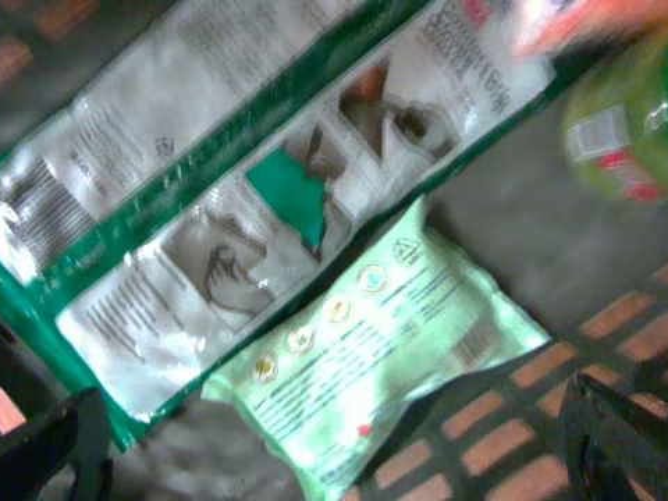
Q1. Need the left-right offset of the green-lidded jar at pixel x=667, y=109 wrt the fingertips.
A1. My estimate is 118 millimetres to the right.

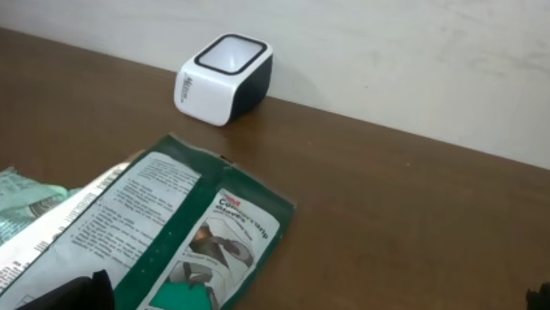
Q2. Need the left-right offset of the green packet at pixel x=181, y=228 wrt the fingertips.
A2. My estimate is 98 millimetres to the left.

